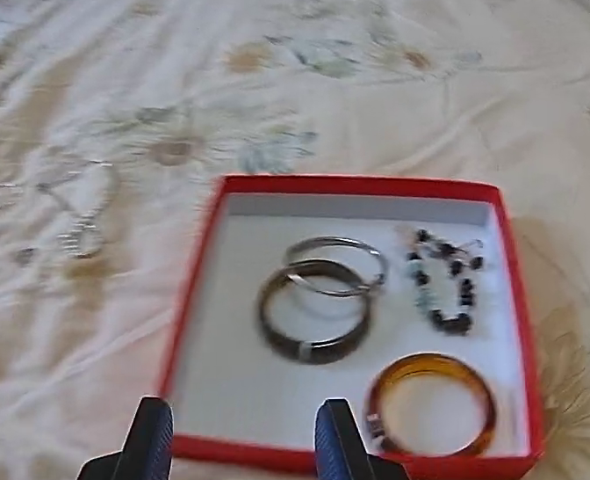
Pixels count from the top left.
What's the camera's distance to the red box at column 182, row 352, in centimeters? 32.2 centimeters
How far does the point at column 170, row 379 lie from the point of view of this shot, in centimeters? 30.2 centimeters
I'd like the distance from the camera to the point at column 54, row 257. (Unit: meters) 0.420 meters
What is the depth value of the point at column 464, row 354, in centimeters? 32.2 centimeters
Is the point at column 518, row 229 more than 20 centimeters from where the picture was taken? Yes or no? yes
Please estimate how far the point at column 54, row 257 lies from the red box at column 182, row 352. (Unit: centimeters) 17.3 centimeters
